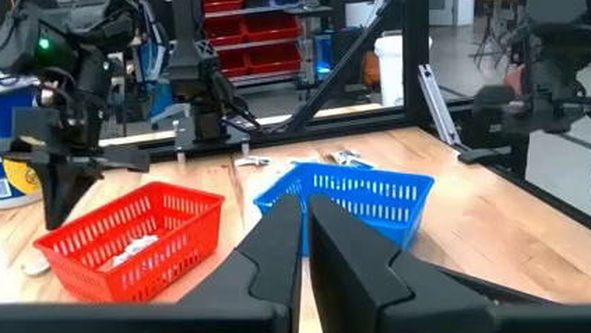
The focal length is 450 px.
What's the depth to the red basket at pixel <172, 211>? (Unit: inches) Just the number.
19.9
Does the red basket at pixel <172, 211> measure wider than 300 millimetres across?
no
